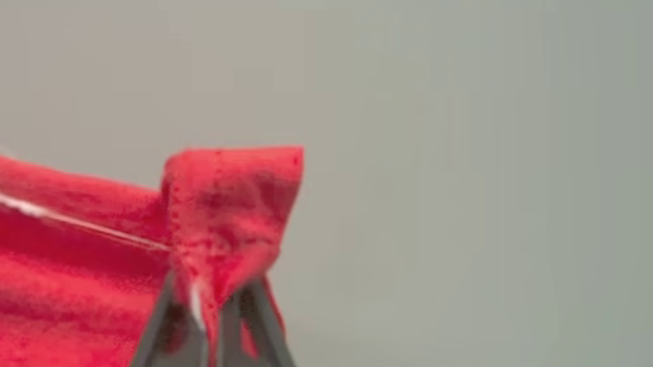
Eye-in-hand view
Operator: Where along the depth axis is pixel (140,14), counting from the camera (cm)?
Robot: About 35.4 cm from the camera.
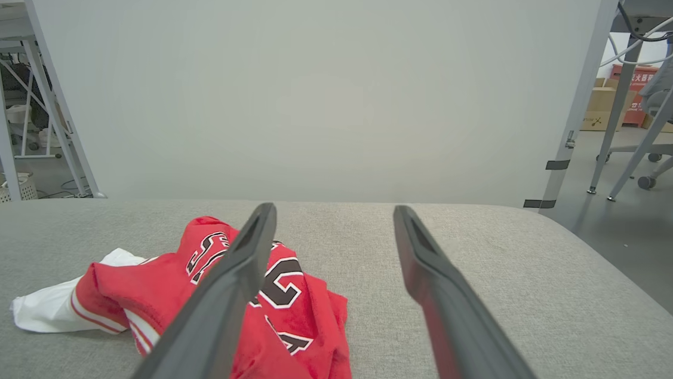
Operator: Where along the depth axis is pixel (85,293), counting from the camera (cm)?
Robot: About 22.6 cm from the camera.
